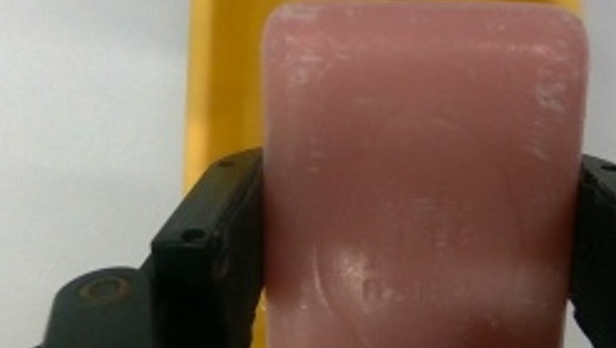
Is the spot at (182, 227) less than 20 centimetres away from where the picture was taken? Answer in JSON.
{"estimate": true}

How far do you reckon the pink soap bar at (425, 224) is from the spot at (316, 73) in centimeters? Answer in JSON.
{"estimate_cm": 2.8}

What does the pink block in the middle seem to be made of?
Soap, or something waxy

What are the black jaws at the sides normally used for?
Gripping and holding objects

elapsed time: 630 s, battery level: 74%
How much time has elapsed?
630 s

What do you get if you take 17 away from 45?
Taking 17 away from 45 leaves 28.

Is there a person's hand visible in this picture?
No, there is no person's hand in view.

